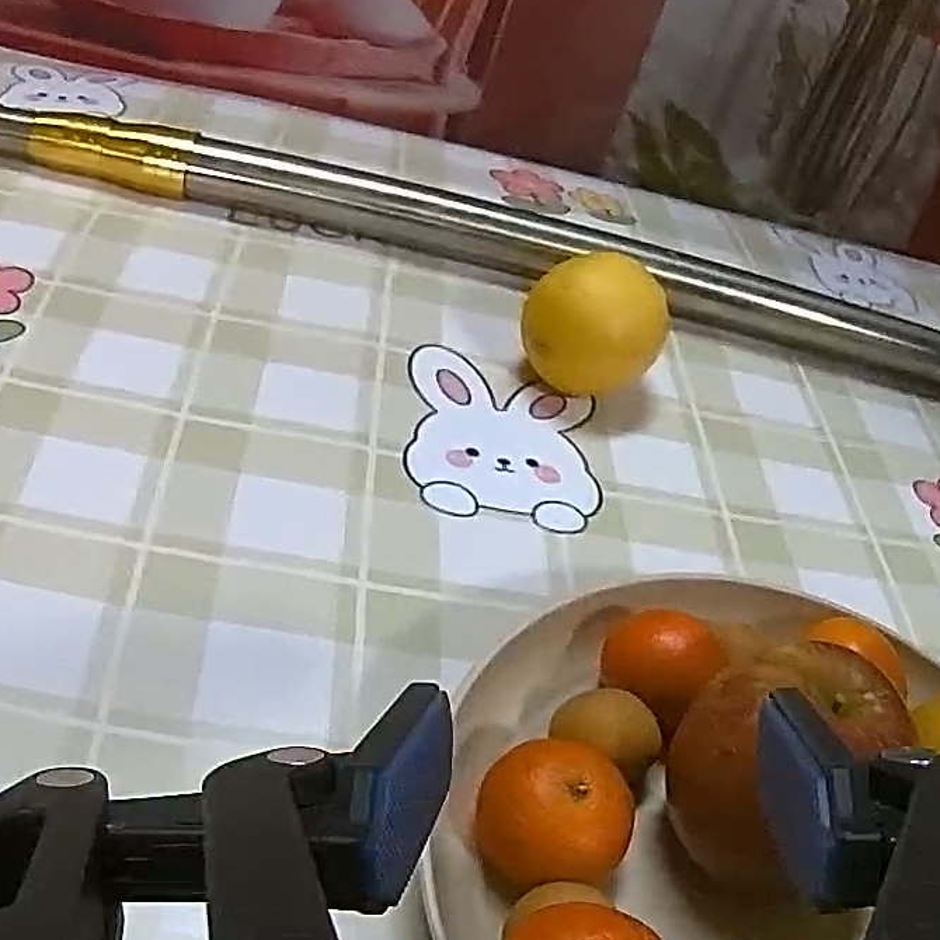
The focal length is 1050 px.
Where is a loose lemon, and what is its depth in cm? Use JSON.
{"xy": [595, 323], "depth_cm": 38.6}
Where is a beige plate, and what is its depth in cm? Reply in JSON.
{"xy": [501, 683], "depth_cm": 26.3}
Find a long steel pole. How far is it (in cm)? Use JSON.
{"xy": [900, 341], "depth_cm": 50.5}
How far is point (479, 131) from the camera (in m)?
0.779
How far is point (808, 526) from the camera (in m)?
0.402
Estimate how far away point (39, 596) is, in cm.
25.8
